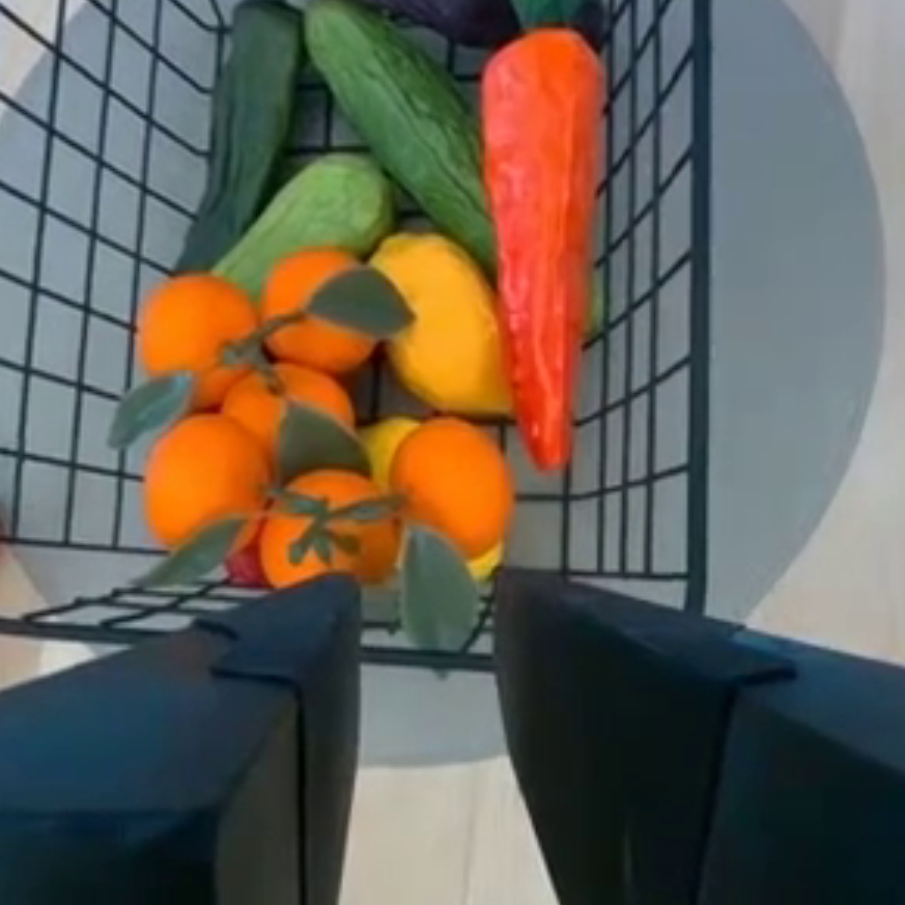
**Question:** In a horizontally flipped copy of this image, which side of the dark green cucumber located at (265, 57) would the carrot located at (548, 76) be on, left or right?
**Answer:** left

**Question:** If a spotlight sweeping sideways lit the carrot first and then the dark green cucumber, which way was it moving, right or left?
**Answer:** left

